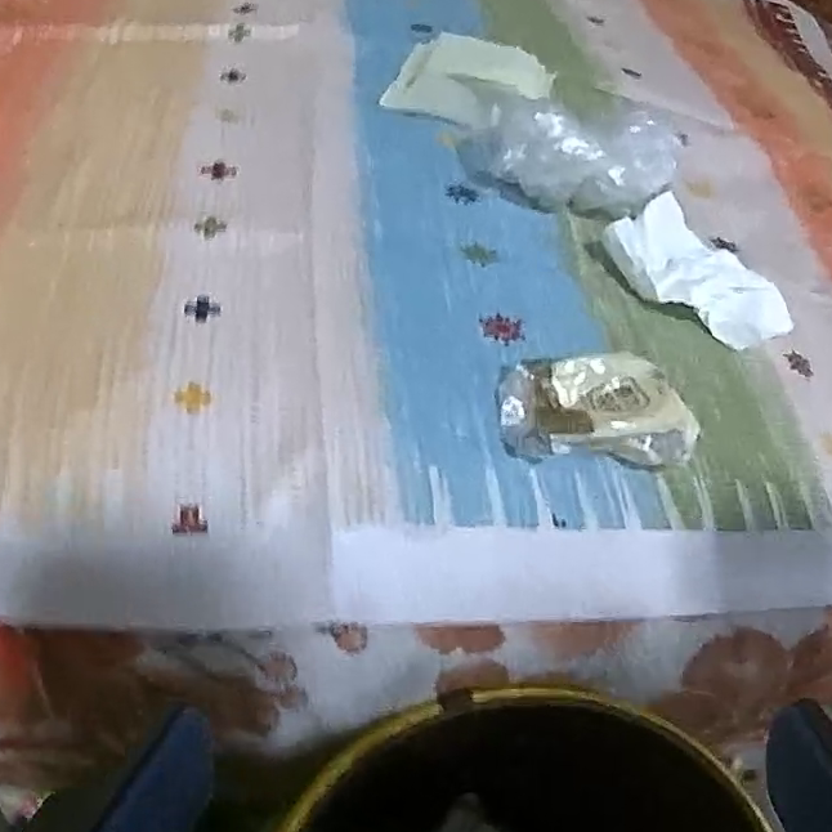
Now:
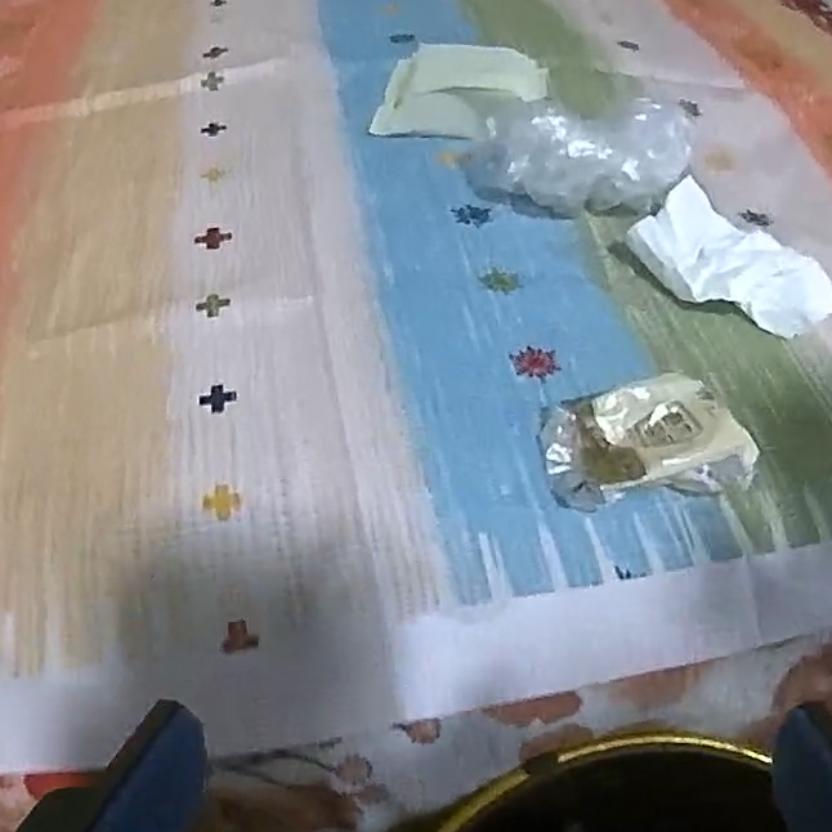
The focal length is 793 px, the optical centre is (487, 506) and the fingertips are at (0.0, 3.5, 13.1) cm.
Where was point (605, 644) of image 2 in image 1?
[533, 585]
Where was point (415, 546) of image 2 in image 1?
[369, 465]
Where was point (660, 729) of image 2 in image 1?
[573, 683]
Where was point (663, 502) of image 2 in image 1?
[604, 467]
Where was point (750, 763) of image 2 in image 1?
[665, 735]
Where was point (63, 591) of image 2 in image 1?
[25, 458]
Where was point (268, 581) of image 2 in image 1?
[225, 474]
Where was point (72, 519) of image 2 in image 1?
[45, 395]
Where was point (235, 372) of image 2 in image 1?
[221, 289]
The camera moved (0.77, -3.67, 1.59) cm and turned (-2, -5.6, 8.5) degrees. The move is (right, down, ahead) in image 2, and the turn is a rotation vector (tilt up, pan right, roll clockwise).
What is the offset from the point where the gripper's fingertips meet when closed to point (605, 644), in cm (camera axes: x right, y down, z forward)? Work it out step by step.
In image 1: (533, 585)
Lens distortion: small
Corrected for the turn = (533, 585) rotated by (2, 5.6, -8.5) degrees = (620, 544)
Disparity in y = 544 − 644 = -100 px
Pixels from centre = 544 − 506 = 38 px
Depth = (focal length × move down − pixels from centre × move ahead) / disparity = (793 × (-3.67) − 38 × 1.59) / (-100) = (-2910.31 − 60.42) / (-100) = -2970.73 / (-100) = 29.7 cm
Right of the camera ≈ 4.5 cm
Down from the camera ≈ 5.3 cm
From the fingertips = (right, down, depth) − fingertips = (4.5, 5.3, 29.7) − (0.0, 3.5, 13.1) = (4.5, 1.8, 16.6) cm
If I closed now, would that point be between the fingertips? no
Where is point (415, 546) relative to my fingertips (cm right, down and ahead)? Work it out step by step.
In image 1: (369, 465)
Lens distortion: small
Corrected for the turn = (369, 465) rotated by (2, 5.6, -8.5) degrees = (440, 450)
Disparity in y = 450 − 546 = -96 px
Pixels from centre = 450 − 506 = -56 px
Depth = (focal length × move down − pixels from centre × move ahead) / disparity = (793 × (-3.67) − (-56) × 1.59) / (-96) = (-2910.31 − (-89.04)) / (-96) = -2821.27 / (-96) = 29.4 cm
Right of the camera = (x − centre x) × depth / focal length = (415 − 487) × 29.4 / 793 = -2.7 cm
Down from the camera = (y − centre y) × depth / focal length = (546 − 506) × 29.4 / 793 = 1.5 cm
From the fingertips = (right, down, depth) − fingertips = (-2.7, 1.5, 29.4) − (0.0, 3.5, 13.1) = (-2.7, -2.0, 16.3) cm
If I closed now, would that point be between the fingertips? no
